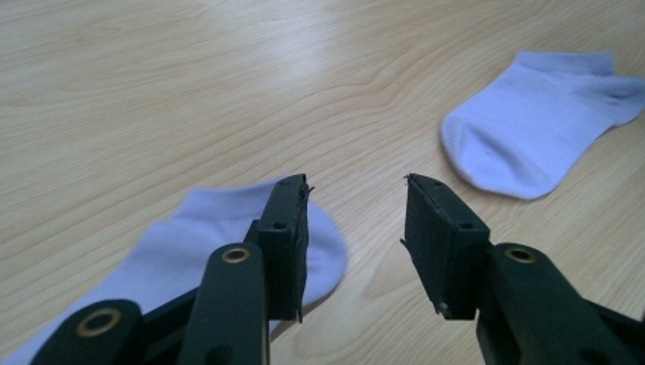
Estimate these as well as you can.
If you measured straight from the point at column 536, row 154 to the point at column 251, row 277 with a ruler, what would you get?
22.3 centimeters
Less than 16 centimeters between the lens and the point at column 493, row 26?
no
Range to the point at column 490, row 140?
22.3 centimeters
